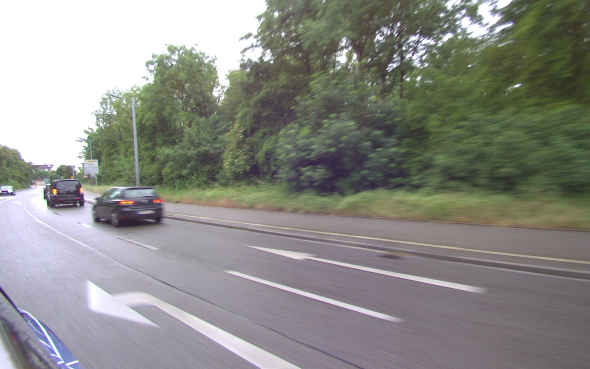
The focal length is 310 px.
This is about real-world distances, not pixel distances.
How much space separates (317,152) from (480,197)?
6393mm

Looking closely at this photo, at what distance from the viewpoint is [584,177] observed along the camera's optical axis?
24.0ft

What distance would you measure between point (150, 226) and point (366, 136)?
31.6 feet

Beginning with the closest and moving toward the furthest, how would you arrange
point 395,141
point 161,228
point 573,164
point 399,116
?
point 573,164 → point 161,228 → point 395,141 → point 399,116

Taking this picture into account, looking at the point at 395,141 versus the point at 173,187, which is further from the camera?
the point at 173,187

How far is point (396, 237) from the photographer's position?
7.45m

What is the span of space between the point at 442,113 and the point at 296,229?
7769 millimetres

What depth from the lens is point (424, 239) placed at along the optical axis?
713 cm

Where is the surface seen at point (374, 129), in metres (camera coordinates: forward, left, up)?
(16.03, -4.37, 2.73)

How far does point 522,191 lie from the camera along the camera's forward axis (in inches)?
349

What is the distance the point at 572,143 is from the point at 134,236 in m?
12.8

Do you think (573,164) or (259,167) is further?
(259,167)

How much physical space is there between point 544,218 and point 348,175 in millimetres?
7260

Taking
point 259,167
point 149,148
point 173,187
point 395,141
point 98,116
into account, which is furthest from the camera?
point 98,116

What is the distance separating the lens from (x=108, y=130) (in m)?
53.5

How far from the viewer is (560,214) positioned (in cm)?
741

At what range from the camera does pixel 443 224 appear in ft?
28.3

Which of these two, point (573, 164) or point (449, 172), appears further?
point (449, 172)

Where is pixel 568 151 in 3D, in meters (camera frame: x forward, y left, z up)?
(7.79, -7.08, 0.79)

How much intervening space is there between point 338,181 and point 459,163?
5033 millimetres

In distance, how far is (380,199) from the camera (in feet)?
34.7

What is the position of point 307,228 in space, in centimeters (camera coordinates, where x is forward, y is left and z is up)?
(929, -52, -134)

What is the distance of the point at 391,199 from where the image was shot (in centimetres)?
1060
